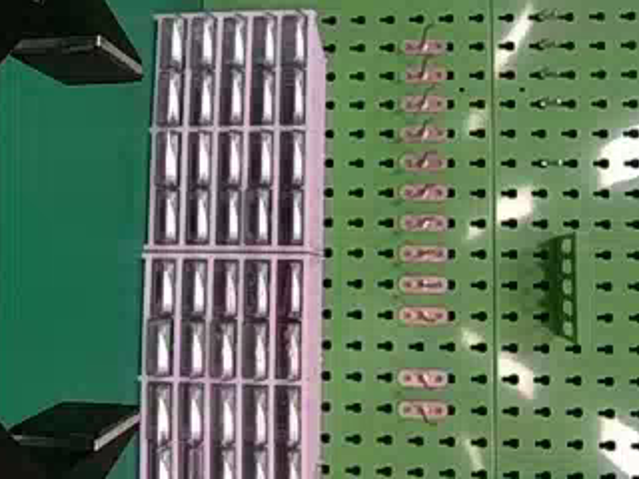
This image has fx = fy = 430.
- Camera-to-surface at 430,136 range? Reply in plain English.
- Roughly 70.1 cm.
- Find the distance between the surface at 136,380 and the camera. Reply in plain English.
- The camera is 57.2 cm from the surface at 136,380.
- If you stretched a string from the surface at 106,146 straight to the surface at 254,318, how long would it be? Reply in plain English.
- Somewhere around 27.0 cm.
- Can you see whether the surface at 494,204 or the surface at 106,146 is farther from the camera? Reply in plain English.
- Probably the surface at 494,204.
